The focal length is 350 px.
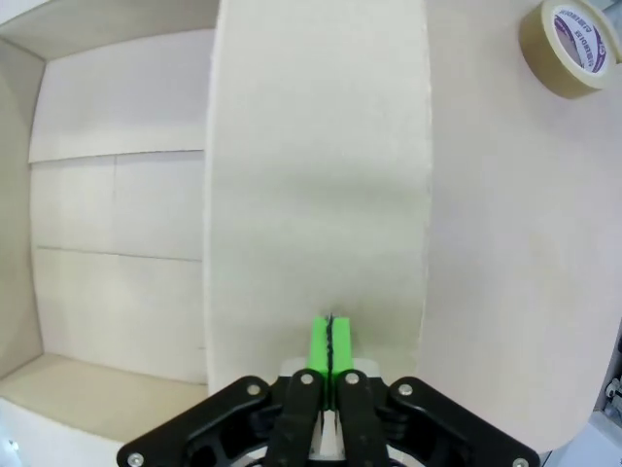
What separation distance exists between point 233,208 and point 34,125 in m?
0.30

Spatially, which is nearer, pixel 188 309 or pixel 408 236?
pixel 408 236

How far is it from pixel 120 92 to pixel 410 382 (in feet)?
1.12

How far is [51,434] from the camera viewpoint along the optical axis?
0.21m

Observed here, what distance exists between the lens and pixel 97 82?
0.917 ft

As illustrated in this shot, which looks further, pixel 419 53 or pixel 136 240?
pixel 136 240

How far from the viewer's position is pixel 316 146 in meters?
0.19

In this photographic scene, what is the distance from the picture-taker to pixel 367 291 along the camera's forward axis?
0.19m

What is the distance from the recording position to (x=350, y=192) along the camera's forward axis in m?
0.19

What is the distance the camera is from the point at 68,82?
0.28m

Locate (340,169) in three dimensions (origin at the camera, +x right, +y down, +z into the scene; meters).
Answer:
(0.016, -0.040, 0.187)

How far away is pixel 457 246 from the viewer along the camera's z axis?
0.975 ft

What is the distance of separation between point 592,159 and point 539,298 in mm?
169

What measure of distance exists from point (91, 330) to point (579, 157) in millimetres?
553

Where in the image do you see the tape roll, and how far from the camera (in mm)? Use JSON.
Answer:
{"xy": [549, 57], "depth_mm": 242}

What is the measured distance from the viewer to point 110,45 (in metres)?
0.28

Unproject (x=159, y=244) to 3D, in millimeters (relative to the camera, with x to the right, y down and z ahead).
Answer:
(-138, 1, 297)
